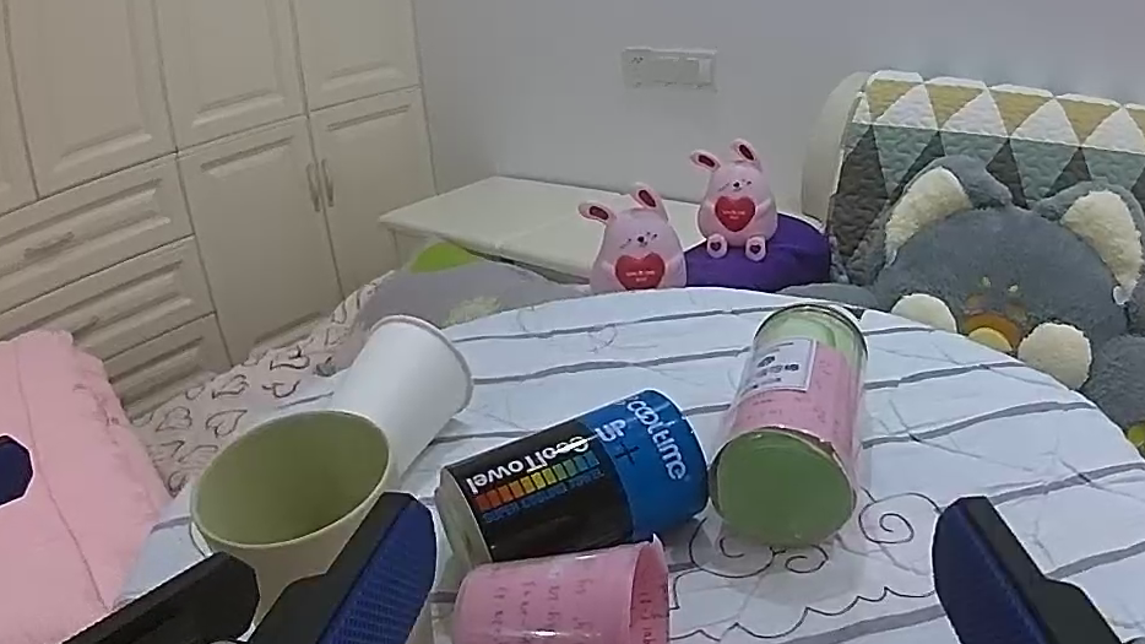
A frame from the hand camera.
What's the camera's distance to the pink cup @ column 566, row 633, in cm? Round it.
23 cm from the camera.
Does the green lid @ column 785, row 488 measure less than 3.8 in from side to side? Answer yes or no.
Yes
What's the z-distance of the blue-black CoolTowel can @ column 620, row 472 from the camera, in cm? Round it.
31 cm or so.
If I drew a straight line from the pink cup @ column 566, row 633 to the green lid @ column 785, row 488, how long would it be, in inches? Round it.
Best guess: 5 in.
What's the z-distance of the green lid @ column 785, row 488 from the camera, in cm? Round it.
The depth is 32 cm.
